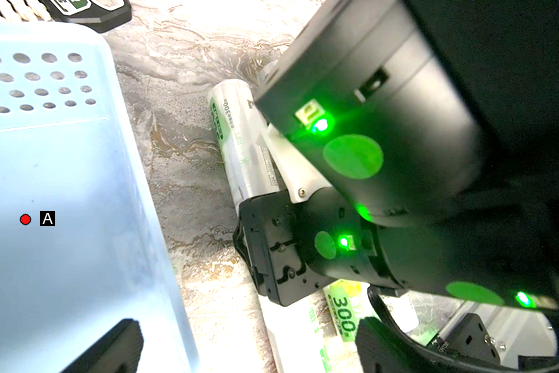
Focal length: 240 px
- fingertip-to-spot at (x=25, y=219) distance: 20.4 cm
